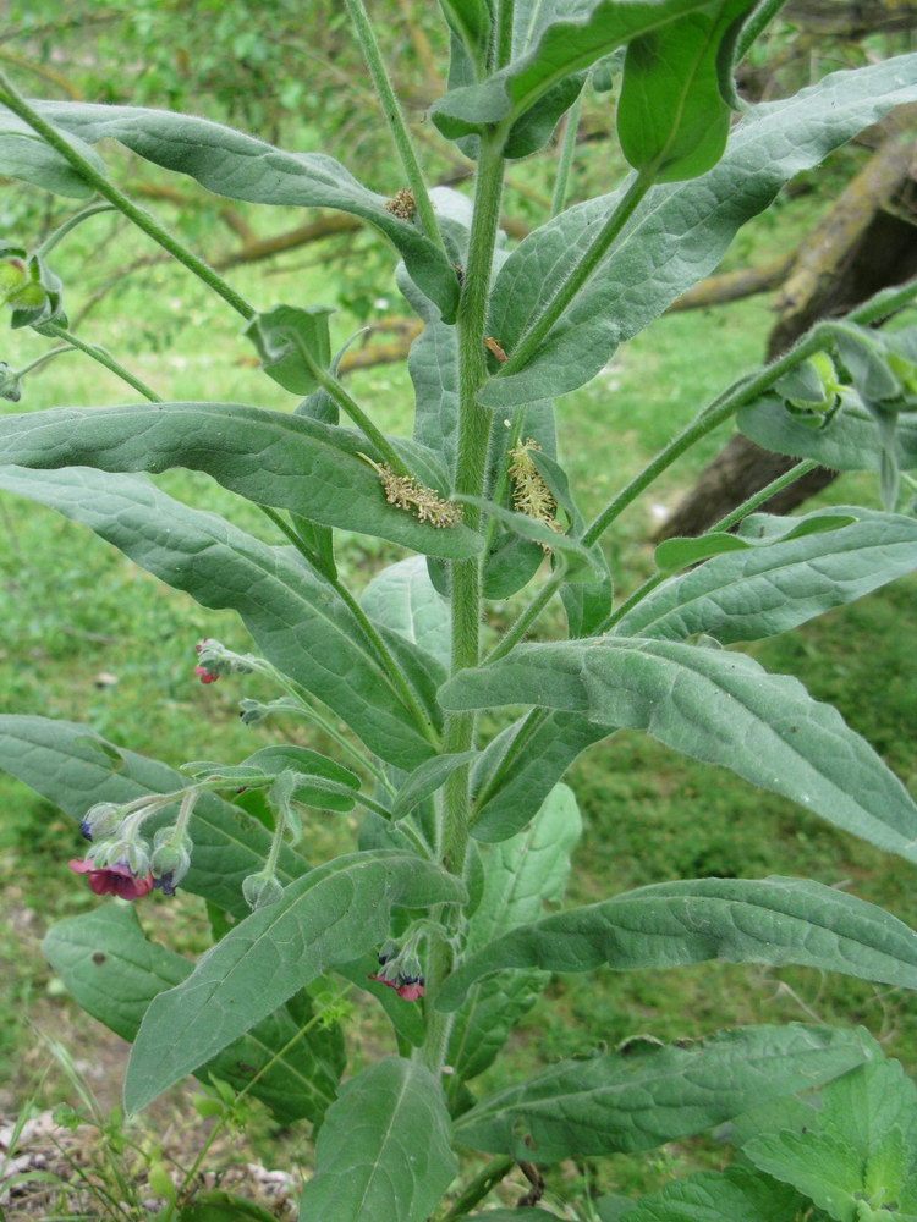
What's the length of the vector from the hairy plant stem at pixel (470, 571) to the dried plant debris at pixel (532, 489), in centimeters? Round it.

2 cm.

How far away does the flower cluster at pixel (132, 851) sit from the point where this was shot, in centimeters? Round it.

25 cm.

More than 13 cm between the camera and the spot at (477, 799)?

Yes.

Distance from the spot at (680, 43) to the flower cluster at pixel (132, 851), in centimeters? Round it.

14 cm.

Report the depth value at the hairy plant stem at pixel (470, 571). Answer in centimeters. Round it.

28 cm.

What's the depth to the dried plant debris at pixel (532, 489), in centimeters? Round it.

28 cm.

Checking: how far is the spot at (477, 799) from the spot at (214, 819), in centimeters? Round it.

5 cm.

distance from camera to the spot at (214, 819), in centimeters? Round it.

32 cm.

